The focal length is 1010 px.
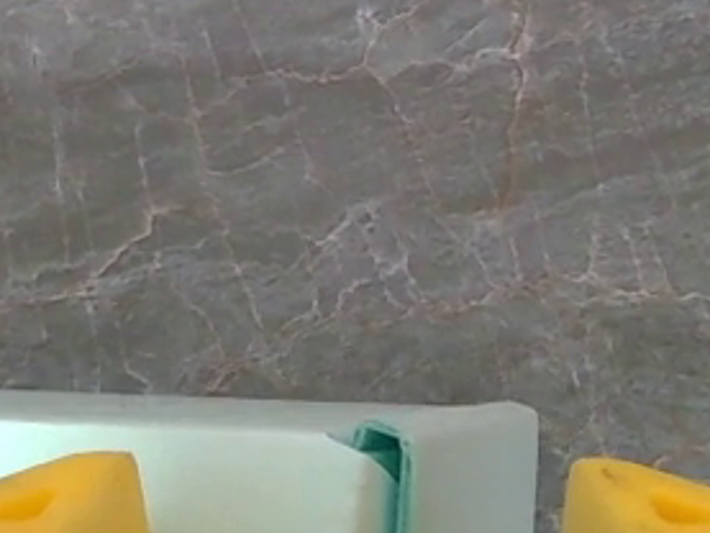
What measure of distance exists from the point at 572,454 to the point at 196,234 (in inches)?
3.54

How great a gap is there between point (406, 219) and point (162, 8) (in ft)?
0.254

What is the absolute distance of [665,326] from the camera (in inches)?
7.46

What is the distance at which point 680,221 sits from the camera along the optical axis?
0.624 feet

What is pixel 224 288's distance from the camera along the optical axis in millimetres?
216

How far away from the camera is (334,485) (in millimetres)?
99

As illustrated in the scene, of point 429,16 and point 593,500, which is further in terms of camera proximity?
point 429,16

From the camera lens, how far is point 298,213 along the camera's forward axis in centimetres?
21.3

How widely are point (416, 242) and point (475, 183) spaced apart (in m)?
0.017

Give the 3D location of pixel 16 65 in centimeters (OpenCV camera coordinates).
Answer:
(-8.2, -4.9, 23.7)

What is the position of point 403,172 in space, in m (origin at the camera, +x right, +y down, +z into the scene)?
(0.010, -0.020, 0.207)

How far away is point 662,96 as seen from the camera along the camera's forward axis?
0.193 metres

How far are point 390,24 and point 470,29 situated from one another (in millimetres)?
17

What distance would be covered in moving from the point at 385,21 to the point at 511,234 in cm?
5.3

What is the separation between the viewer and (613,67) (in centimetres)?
19.6

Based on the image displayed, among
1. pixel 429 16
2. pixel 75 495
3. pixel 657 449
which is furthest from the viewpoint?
pixel 429 16

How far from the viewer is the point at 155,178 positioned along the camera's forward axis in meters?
0.223

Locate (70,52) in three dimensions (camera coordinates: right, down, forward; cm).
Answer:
(-6.8, -5.1, 23.3)

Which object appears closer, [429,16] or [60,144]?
[429,16]

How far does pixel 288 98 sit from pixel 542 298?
69 mm

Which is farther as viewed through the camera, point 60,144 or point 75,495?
point 60,144

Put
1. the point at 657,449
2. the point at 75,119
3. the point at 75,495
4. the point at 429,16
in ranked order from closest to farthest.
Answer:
the point at 75,495 < the point at 657,449 < the point at 429,16 < the point at 75,119

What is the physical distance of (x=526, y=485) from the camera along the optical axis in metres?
0.179
